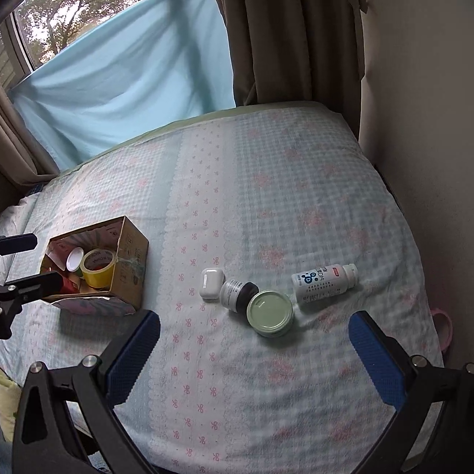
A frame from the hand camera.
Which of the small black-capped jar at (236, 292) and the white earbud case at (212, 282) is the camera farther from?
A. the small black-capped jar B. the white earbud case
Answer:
B. the white earbud case
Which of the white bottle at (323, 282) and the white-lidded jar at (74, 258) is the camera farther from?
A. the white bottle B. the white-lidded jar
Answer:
B. the white-lidded jar
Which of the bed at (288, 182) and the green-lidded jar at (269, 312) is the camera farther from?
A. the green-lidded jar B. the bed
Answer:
B. the bed
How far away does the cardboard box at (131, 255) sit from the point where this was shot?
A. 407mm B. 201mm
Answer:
A. 407mm
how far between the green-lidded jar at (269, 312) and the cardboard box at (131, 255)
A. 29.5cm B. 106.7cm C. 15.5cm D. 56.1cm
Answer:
A. 29.5cm
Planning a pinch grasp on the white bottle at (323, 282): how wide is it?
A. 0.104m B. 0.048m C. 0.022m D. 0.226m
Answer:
B. 0.048m
